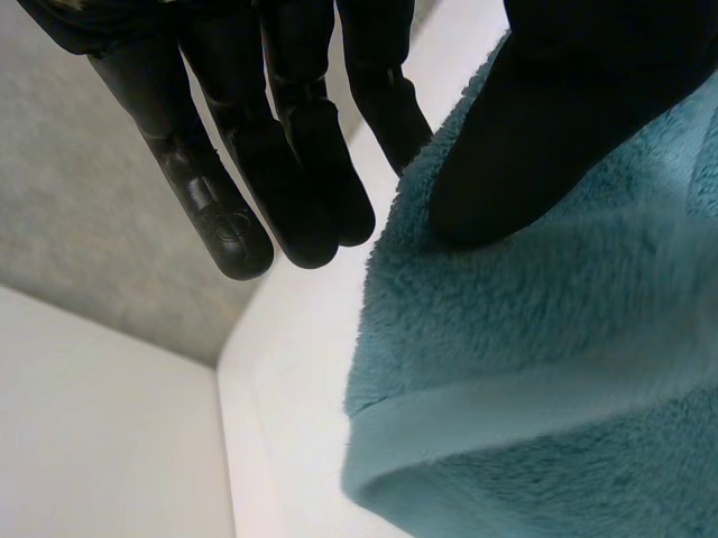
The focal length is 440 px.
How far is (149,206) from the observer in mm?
551

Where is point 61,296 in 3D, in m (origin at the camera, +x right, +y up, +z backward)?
(-0.374, -0.030, -0.546)

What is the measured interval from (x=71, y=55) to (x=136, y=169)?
0.133 metres

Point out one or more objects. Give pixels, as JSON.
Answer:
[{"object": "towel", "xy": [539, 370]}]

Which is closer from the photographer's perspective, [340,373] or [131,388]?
[340,373]

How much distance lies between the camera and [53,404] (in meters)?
0.386

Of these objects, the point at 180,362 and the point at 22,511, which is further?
the point at 180,362

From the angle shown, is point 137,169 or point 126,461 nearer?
point 126,461

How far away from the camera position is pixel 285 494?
0.329 m

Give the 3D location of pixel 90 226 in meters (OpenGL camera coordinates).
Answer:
(-0.330, 0.056, -0.535)

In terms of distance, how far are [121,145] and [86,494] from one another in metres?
0.382

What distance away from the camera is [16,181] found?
1.628 ft

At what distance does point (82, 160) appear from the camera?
1.678 feet

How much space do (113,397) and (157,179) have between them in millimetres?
264

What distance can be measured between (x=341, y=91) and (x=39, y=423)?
1.627 ft

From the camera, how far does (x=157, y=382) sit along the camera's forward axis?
0.506 meters

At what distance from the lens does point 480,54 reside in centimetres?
40.9

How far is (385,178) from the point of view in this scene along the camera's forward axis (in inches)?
17.68
